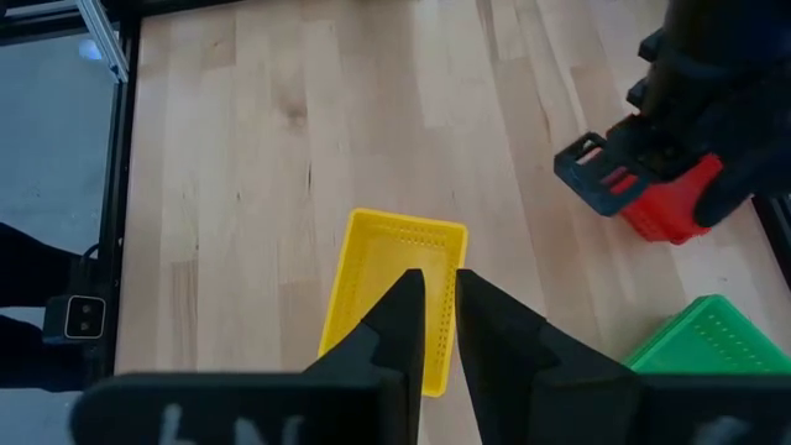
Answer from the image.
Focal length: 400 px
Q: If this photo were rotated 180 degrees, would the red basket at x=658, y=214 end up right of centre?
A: no
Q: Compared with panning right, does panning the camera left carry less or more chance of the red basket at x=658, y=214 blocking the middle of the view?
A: less
